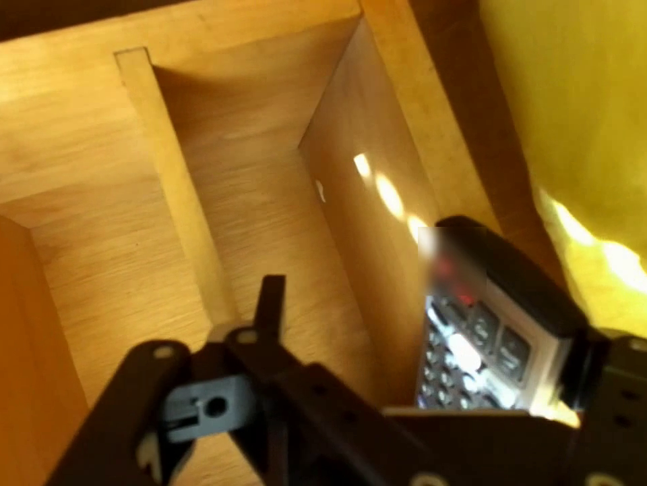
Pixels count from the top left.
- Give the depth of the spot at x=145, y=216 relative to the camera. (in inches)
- 11.1 inches
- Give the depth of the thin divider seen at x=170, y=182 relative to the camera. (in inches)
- 5.9 inches
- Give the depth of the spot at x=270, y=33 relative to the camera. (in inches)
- 6.5 inches
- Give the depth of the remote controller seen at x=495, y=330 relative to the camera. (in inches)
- 5.2 inches
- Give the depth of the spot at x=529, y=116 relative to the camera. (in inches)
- 8.1 inches
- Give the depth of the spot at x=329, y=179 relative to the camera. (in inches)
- 10.6 inches
